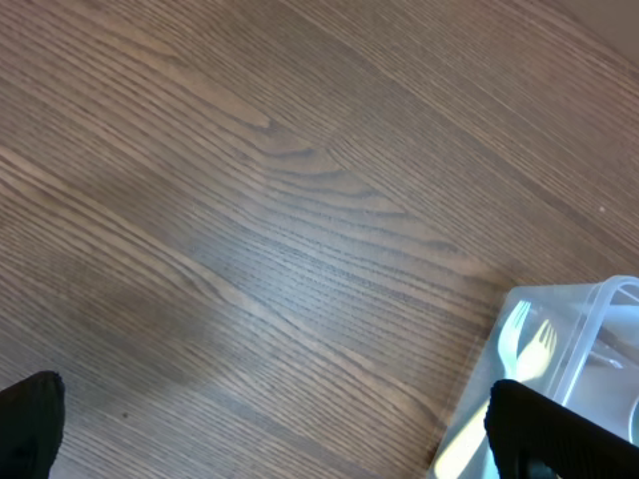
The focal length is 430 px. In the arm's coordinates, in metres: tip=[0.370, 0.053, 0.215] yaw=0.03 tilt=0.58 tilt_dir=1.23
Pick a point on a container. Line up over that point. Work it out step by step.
Container: pixel (627, 330)
Going straight down, the gripper lands at: (204, 311)
Offset right in the picture ≈ 0.334 m
Offset up in the picture ≈ -0.016 m
Picture right, in the arm's axes = (cos(yaw), sin(yaw)) = (cos(0.03), sin(0.03)) = (1.000, 0.030)
Picture up, in the arm's axes = (-sin(yaw), cos(yaw)) = (-0.030, 1.000)
Move = offset right × picture right + offset up × picture up = 0.334 × (1.000, 0.030) + (-0.016) × (-0.030, 1.000) = (0.334, -0.006) m
Target = tip + move = (0.370, 0.053) + (0.334, -0.006) = (0.704, 0.047) m
Distance to move = √(0.334² + (-0.006)²) = 0.334 m
Lined up to begin with (within 0.02 m)? 0.334 ≥ 0.02, so no
